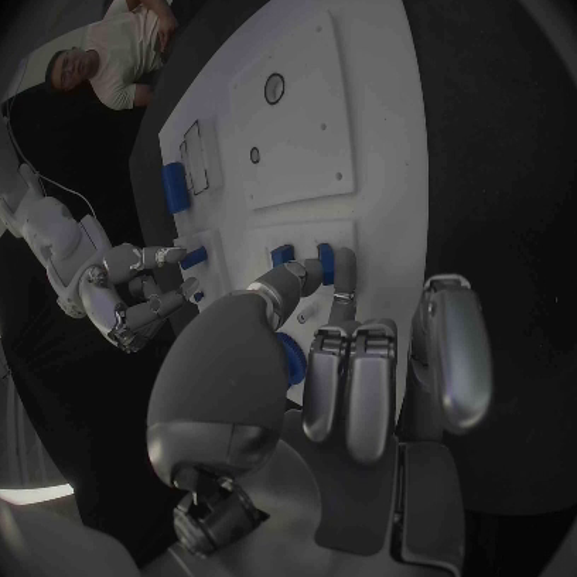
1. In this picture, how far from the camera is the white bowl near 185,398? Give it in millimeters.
no white bowl visible
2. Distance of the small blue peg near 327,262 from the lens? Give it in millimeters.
about 138 millimetres
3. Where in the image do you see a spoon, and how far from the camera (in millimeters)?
not visible
